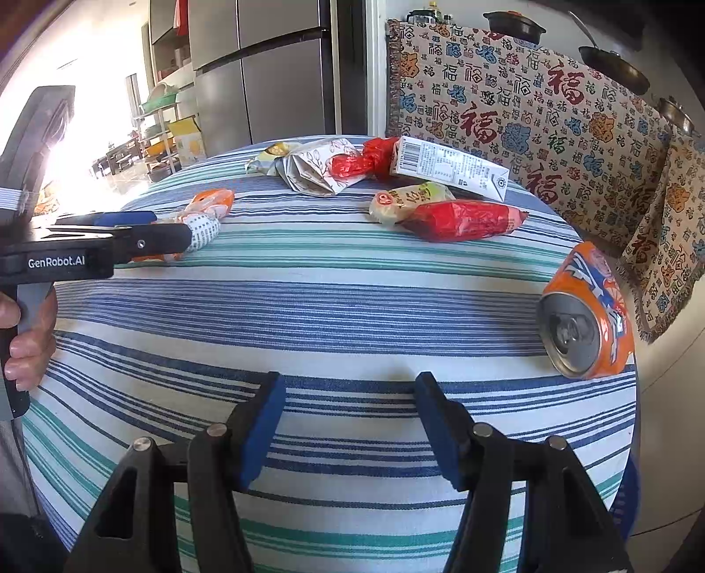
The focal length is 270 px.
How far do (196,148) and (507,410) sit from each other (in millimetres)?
1762

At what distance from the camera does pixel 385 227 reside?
21.2cm

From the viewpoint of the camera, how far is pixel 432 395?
9.7cm

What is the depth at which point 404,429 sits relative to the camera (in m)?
0.111

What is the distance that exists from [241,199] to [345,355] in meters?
0.211

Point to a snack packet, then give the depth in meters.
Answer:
[406, 199], 0.205 meters

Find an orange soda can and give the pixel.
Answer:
(586, 313)

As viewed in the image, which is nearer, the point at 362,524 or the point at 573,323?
the point at 362,524

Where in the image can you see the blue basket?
(628, 494)

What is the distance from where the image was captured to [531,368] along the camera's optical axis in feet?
0.421

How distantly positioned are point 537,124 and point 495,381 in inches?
31.13

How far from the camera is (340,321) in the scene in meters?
0.150

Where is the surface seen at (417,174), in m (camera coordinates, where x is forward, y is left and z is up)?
(0.221, -0.064, 0.118)

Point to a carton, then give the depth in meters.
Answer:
(450, 168), 0.215 meters

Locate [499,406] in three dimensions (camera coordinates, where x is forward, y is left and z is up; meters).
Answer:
(0.115, -0.076, -0.051)

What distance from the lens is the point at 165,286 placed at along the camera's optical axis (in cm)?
16.7

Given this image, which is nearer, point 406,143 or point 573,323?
point 573,323

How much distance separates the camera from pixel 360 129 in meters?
0.758

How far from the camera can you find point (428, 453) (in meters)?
0.103

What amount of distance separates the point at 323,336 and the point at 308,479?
7.3cm

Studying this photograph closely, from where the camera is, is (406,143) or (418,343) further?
(406,143)

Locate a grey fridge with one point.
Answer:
(265, 79)

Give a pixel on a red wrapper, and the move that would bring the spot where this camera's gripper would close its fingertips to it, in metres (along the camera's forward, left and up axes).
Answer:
[463,221], offset (0.057, -0.086, 0.100)
